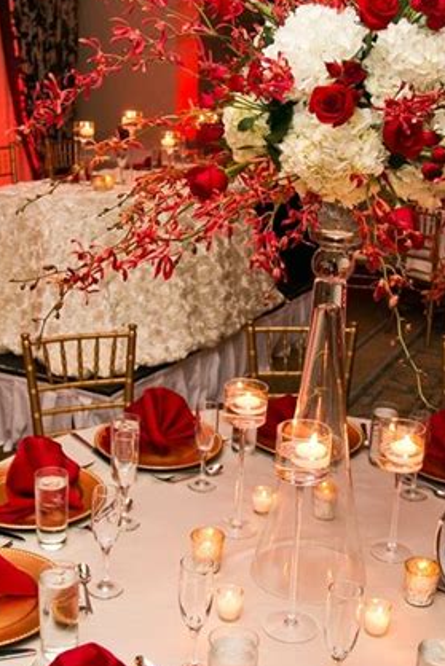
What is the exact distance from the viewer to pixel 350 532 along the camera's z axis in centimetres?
168

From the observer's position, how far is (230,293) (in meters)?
4.77

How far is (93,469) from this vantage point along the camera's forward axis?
213cm

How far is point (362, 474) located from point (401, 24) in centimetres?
111

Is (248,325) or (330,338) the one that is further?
(248,325)

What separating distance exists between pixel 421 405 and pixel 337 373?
2864 mm

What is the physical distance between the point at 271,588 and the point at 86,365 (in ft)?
8.41

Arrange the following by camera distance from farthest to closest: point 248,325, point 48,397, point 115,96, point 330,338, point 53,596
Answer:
point 115,96, point 48,397, point 248,325, point 330,338, point 53,596

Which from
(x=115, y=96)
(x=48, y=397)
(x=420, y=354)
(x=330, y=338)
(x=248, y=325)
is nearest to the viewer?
(x=330, y=338)

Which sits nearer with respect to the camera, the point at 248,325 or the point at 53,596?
the point at 53,596

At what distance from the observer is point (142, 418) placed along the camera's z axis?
2.21 metres

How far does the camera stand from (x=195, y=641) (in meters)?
1.44

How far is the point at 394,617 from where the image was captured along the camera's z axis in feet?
5.38

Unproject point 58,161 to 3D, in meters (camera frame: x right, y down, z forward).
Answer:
(-1.10, -1.15, 6.24)

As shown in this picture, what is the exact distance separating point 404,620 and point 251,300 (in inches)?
136

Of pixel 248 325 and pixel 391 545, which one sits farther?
pixel 248 325

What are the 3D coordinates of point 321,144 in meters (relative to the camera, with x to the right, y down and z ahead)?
(0.15, -0.29, 1.42)

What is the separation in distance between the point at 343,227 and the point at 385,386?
355 centimetres

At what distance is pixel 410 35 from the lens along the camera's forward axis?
4.67 ft

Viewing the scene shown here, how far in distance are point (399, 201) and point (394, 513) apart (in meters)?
0.63

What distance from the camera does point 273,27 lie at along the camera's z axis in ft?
5.15

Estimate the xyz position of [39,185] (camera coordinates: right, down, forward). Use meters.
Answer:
(-0.89, -0.71, 4.52)

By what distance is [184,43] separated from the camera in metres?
6.73
